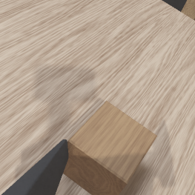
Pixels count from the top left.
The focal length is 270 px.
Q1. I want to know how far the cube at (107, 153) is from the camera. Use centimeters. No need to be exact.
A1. Depth: 15 cm.

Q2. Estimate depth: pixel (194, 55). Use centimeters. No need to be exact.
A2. Maybe 31 cm.

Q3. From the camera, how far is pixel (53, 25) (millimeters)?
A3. I'd say 279 mm.

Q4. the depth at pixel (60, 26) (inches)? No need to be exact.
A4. Estimated at 11 in.

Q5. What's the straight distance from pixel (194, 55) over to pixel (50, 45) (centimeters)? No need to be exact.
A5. Estimated: 16 cm.

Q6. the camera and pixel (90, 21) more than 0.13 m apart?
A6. yes

